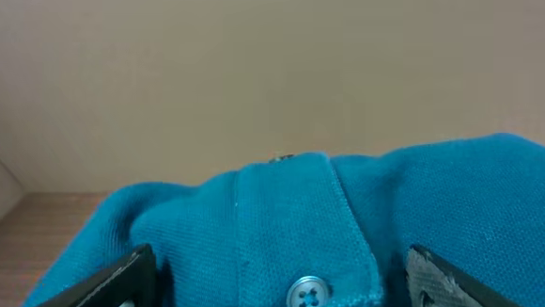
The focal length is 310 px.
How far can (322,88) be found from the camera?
0.765ft

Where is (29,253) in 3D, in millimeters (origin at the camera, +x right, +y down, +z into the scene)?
(-270, 111, 346)

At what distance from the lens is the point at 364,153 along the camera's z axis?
266mm

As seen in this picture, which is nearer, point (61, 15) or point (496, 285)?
point (496, 285)

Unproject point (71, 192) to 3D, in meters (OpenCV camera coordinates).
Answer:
(-0.261, 0.051, 0.404)

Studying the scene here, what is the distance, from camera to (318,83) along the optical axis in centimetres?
23.2

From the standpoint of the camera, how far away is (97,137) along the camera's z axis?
1.060 ft

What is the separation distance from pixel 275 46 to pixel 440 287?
0.187 metres

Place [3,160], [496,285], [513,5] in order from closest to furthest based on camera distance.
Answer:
[496,285] → [513,5] → [3,160]

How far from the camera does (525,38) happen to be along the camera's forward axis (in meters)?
0.183

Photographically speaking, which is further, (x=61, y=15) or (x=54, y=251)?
(x=54, y=251)

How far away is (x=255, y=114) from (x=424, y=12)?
0.476 feet

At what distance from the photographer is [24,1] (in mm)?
237

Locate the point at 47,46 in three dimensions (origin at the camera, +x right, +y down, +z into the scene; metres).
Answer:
(-0.189, -0.090, 0.260)

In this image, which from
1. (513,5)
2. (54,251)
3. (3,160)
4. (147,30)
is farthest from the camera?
(3,160)

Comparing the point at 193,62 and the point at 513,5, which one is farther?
the point at 193,62

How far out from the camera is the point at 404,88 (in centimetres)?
22.0

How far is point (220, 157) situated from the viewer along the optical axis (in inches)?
12.06

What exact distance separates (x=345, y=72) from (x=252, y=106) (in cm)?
8.2

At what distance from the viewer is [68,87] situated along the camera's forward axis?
0.286m

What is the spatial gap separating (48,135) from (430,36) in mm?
379

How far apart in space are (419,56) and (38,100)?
34.5 cm

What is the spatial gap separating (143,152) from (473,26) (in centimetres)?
30.6
